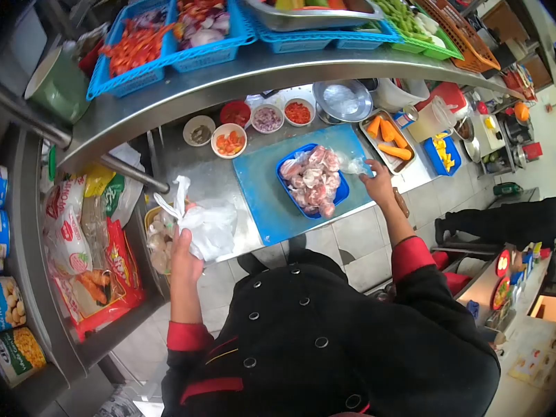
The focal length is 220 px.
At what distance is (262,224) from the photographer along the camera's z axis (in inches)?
25.81

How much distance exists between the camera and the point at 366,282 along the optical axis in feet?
5.172

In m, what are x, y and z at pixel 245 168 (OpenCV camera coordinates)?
(-0.104, -0.129, 0.672)

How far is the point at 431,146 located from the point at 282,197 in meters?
0.690

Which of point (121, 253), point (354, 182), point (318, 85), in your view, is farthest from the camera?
point (354, 182)

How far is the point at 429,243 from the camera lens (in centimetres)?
170.7

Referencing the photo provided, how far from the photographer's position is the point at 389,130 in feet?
2.412

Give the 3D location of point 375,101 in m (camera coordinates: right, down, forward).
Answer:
(0.389, -0.433, 0.723)

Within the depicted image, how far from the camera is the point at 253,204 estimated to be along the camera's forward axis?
26.05 inches

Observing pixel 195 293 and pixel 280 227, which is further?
pixel 280 227

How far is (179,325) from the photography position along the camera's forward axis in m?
0.361

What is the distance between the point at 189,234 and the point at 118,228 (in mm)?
307

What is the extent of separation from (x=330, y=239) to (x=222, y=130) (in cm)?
116.0

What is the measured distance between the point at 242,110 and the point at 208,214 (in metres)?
0.433

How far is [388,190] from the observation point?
491 mm

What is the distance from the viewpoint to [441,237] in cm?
170.0

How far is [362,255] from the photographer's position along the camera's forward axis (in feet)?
5.236

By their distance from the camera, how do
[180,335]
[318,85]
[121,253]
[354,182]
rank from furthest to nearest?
[354,182] → [318,85] → [121,253] → [180,335]

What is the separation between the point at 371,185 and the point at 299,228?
263 millimetres

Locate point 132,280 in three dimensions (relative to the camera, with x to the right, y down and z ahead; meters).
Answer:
(-0.387, 0.188, 0.447)

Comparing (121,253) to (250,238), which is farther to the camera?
(250,238)

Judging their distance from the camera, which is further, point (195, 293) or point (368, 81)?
point (368, 81)

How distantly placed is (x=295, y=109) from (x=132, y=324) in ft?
2.742
